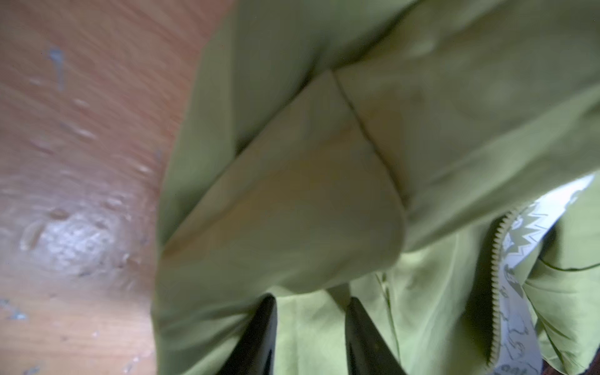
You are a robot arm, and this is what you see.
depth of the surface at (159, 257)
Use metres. Looks like 0.076 m.
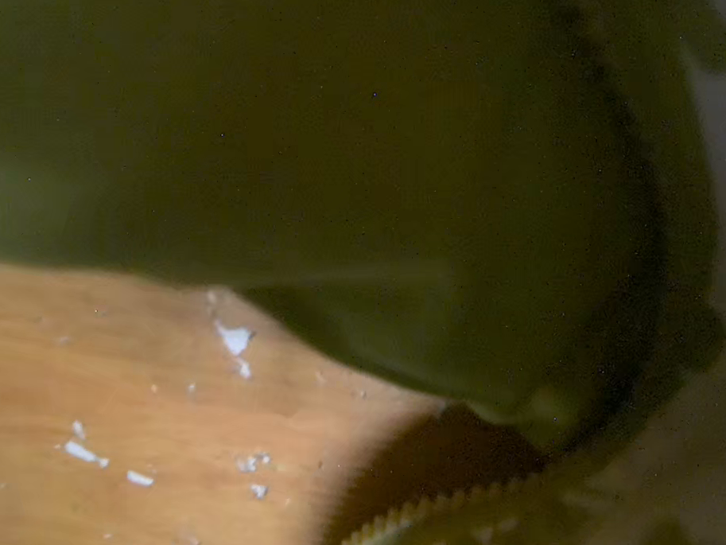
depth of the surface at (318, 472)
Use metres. Looks like 0.124 m.
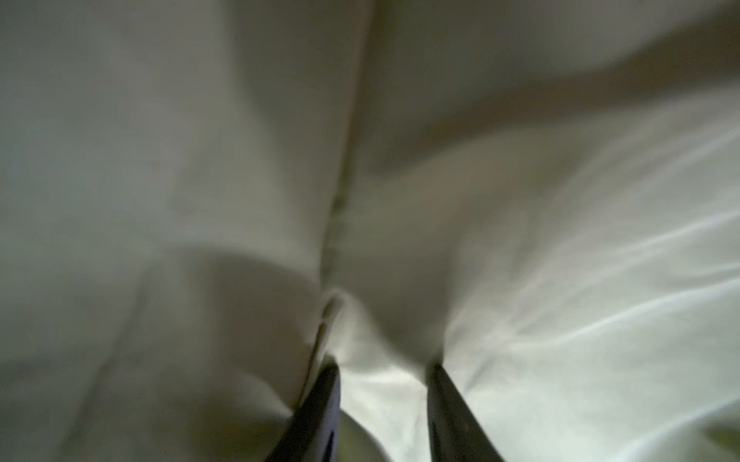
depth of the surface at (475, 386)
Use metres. Looks like 0.115 m.
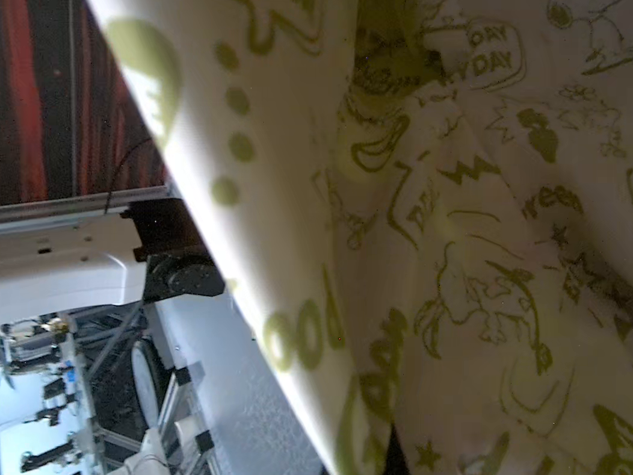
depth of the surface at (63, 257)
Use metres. Looks like 0.323 m.
